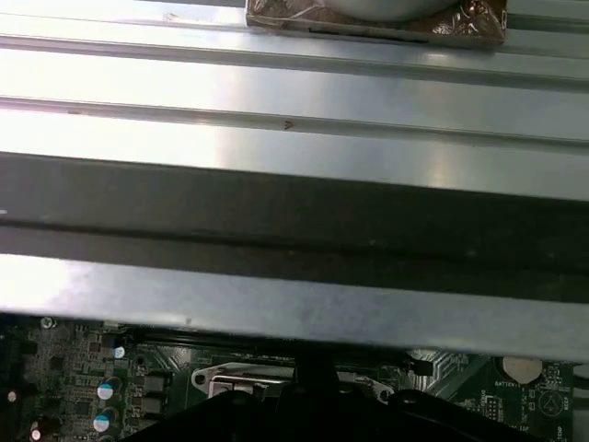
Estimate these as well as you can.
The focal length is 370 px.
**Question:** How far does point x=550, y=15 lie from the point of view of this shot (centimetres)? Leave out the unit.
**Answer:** 22.9

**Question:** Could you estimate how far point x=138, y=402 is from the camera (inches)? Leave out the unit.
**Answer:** 7.2

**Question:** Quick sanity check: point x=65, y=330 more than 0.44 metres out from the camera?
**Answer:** nope

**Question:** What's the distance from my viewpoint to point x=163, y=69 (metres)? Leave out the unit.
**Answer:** 0.225

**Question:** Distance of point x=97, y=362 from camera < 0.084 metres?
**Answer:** nope

